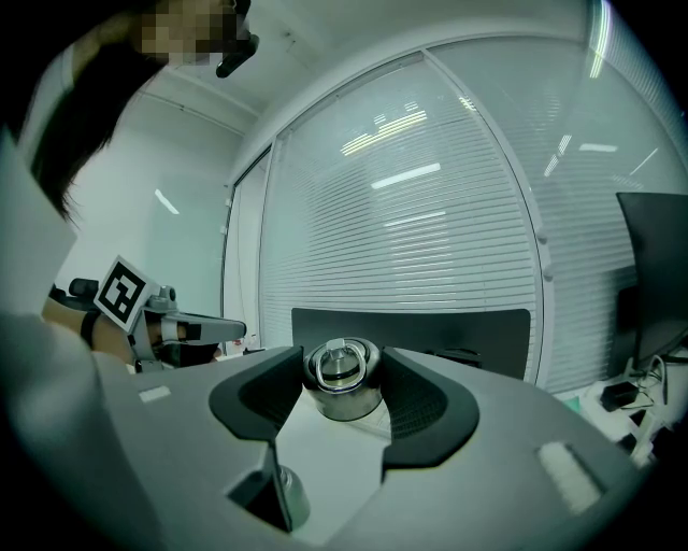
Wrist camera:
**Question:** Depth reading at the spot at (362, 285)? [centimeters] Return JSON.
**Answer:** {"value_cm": 52.9}

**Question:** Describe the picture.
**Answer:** A wide-angle view shows dark gripper jaws around a shiny metallic object with a ring on top, with another marked gripper device on the left, dark monitors, and glass partitions with blinds behind.

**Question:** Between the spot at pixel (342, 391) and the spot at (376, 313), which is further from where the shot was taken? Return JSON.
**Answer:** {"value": "spot at (376, 313)"}

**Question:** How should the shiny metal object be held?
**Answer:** Grip it evenly from both sides with gentle, steady pressure so that its smooth surface doesn't slip.

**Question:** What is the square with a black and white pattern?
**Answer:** It is a printed fiducial marker attached to a gripper device on the left.

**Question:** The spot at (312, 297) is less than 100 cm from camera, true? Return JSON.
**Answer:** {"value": true}

